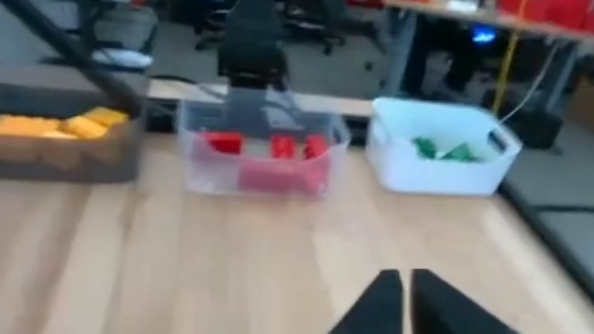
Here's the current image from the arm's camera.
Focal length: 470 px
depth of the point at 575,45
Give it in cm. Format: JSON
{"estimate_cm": 270.2}
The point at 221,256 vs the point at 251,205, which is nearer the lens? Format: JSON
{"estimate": "point at 221,256"}
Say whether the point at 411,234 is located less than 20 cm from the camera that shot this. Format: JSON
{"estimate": false}
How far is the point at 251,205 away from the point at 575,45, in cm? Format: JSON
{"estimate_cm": 287.5}
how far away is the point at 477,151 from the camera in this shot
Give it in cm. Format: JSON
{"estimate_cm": 67.4}
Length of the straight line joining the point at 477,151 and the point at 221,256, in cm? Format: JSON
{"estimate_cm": 41.5}
